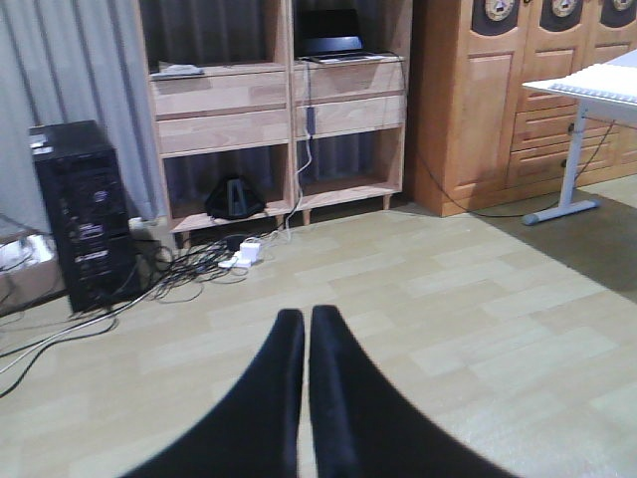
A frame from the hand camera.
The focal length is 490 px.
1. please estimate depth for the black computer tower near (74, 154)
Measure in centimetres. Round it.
160 centimetres.
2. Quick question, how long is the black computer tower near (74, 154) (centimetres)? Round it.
It's about 73 centimetres long.
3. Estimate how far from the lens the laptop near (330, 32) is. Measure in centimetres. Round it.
About 228 centimetres.
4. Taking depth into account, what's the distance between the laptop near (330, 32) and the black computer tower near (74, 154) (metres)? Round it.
I'd say 1.28 metres.
